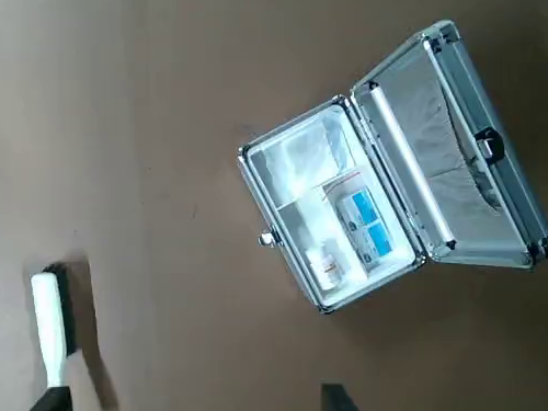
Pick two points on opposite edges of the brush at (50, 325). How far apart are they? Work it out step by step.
Physical size ≈ 5.5 cm
Edge pixels: (38, 327), (72, 323)
Size in pixels = √((72 - 38)² + (327 - 323)²) = 34 px
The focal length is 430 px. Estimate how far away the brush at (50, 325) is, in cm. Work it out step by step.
Distance = focal length · physical size / size in pixels = 430 · 5.5 / 34 = 69.6 cm
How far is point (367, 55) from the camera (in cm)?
65.7
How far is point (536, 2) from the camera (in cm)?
64.9
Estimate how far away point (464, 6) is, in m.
0.650
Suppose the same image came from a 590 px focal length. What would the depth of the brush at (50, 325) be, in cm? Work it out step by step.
Distance = focal length · physical size / size in pixels = 590 · 5.5 / 34 = 95.4 cm
